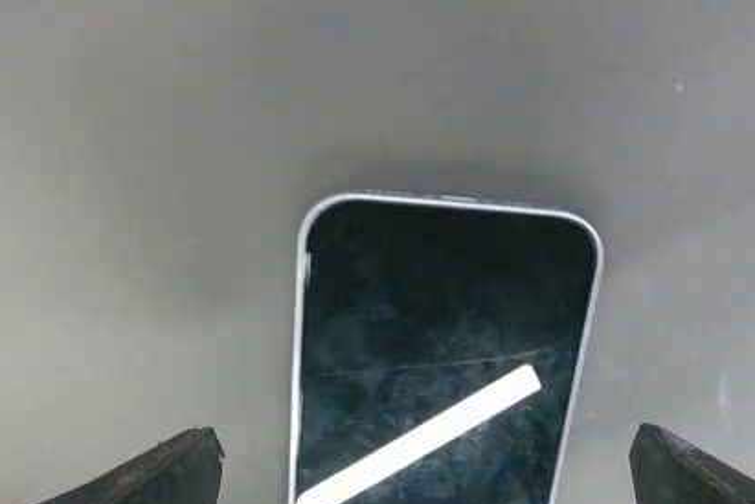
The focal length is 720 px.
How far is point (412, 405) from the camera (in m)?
0.183
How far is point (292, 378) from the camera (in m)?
0.178
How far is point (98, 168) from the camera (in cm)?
16.1
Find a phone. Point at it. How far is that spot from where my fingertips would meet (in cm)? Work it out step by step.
Where the fingertips would meet: pixel (421, 445), depth ≈ 14.9 cm
Phone: pixel (447, 306), depth ≈ 17.2 cm
Forward = object depth - fingertip depth = 17.2 - 14.9 = 2.3 cm
Right of the fingertips ≈ 0.6 cm
Down from the fingertips ≈ -3.0 cm
Straight-line distance = √(forward² + right² + down²) = √(2.3² + 0.6² + (-3.0)²) = 3.8 cm
